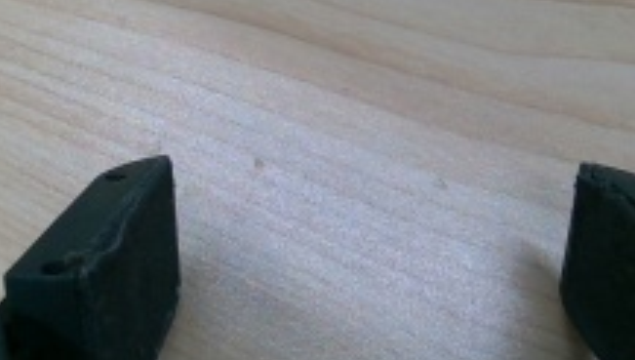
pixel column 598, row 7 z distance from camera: 137 mm
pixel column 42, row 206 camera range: 112 mm
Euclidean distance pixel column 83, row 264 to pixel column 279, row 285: 46 mm
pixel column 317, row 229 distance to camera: 111 mm
